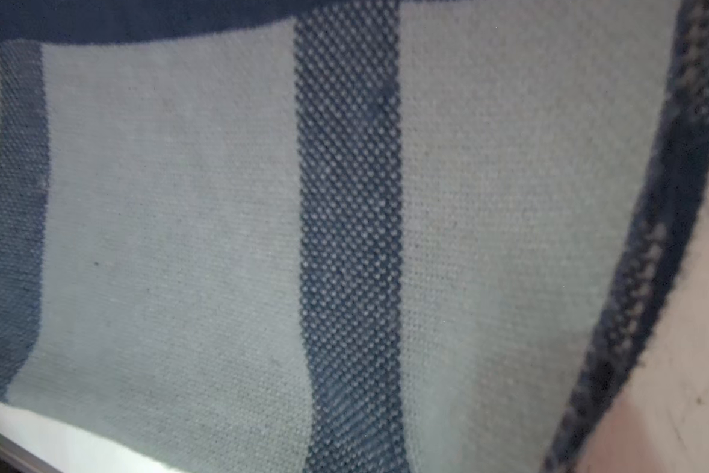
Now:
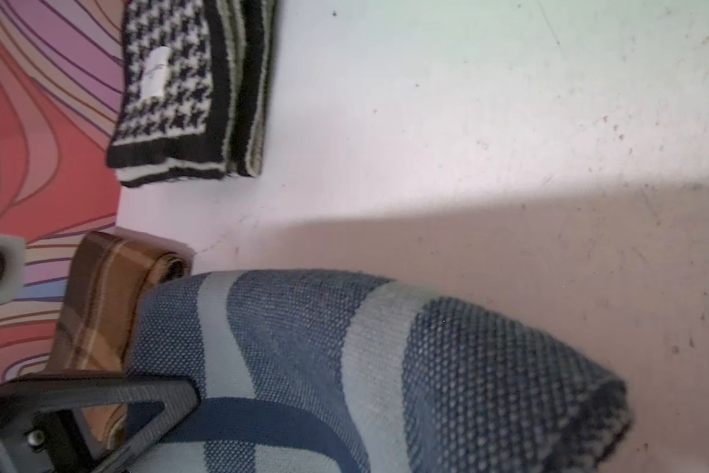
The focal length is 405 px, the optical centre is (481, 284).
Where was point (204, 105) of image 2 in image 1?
out of view
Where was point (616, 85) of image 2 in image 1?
out of view
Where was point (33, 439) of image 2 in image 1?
out of view
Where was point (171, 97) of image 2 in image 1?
out of view
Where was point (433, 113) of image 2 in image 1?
out of view
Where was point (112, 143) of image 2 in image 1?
out of view
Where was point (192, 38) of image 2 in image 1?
out of view
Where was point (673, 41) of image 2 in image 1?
out of view
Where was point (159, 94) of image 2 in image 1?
out of view
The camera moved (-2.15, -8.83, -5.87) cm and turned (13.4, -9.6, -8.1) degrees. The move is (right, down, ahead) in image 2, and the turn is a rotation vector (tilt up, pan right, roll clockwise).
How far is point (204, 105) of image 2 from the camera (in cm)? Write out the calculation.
Same point in image 1: out of view, so can't triangulate
Depth by eye ≈ 31.0 cm
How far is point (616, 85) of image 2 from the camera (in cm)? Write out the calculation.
Same point in image 1: out of view, so can't triangulate
Depth by eye ≈ 17.3 cm
